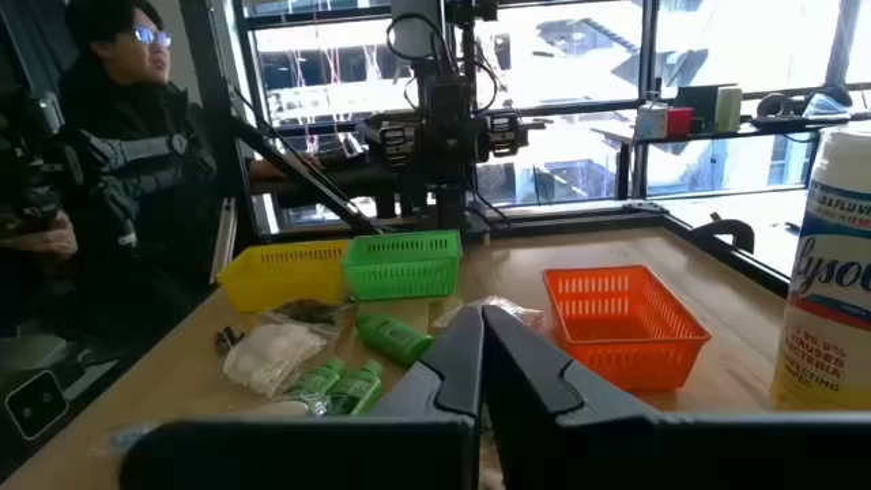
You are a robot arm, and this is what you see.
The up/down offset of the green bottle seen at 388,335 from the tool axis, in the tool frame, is 7.3 inches down.
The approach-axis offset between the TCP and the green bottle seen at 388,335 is 11.2 inches.
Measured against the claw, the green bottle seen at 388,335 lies left.
